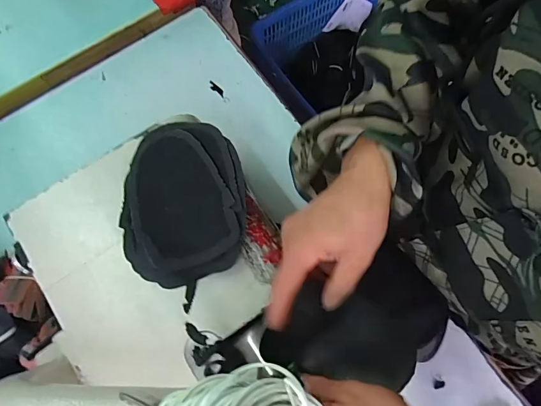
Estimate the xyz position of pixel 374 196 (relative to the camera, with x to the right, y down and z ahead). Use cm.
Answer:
(8.0, -0.5, 30.4)

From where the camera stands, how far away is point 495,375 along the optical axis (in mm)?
483

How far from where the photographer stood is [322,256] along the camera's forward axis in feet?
0.993

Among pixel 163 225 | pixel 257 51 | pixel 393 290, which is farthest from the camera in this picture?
pixel 257 51

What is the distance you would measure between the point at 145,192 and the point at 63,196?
0.091 m

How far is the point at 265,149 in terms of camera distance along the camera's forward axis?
55.7 centimetres

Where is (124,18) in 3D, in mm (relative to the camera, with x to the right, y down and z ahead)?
(-221, -280, 593)

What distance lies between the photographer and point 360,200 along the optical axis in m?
0.300

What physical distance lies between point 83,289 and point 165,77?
1.126 feet

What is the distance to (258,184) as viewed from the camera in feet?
1.808

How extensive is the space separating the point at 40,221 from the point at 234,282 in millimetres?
199

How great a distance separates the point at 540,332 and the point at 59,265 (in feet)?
1.351

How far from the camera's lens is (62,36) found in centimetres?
59.4

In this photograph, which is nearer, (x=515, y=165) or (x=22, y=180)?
(x=515, y=165)

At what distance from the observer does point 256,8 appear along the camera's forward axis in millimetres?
1542

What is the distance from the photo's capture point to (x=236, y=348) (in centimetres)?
35.9

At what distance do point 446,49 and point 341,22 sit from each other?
4.021ft

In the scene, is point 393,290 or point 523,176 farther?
point 393,290

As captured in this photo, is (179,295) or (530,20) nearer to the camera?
(530,20)

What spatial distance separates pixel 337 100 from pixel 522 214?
116.6 centimetres

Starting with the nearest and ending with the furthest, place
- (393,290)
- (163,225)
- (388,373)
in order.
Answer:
1. (388,373)
2. (163,225)
3. (393,290)

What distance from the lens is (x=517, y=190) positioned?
262 millimetres

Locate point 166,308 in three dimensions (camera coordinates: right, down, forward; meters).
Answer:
(-0.097, 0.099, 0.367)
